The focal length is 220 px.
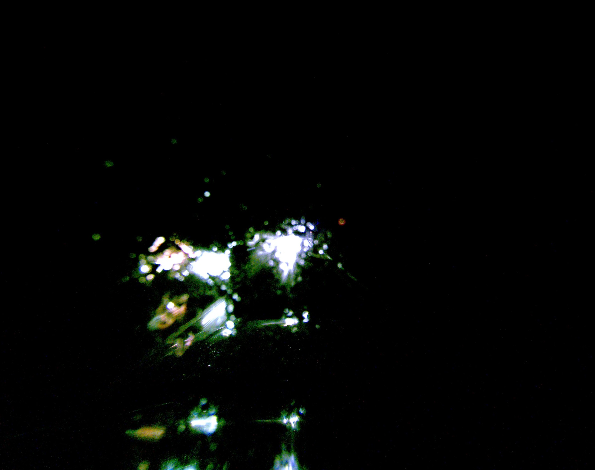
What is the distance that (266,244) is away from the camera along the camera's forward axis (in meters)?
35.2

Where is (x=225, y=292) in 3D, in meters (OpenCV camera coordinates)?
(-2.06, 1.56, 6.01)

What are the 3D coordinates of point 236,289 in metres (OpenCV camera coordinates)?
(-1.98, 1.65, 6.74)

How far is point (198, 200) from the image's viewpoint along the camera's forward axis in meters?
53.8

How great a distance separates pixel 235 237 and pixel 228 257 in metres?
1.88

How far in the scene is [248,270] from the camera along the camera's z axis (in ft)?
31.1

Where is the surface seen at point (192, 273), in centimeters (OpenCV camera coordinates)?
(-360, 129, 735)

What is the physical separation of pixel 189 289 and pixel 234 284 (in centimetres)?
163

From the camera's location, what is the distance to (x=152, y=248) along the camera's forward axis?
39.6 metres

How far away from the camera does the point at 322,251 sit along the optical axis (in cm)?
2028

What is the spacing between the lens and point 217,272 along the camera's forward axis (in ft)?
24.6

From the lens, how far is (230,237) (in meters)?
9.47

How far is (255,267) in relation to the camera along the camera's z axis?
1009 centimetres

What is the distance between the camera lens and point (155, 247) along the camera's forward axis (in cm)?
4237
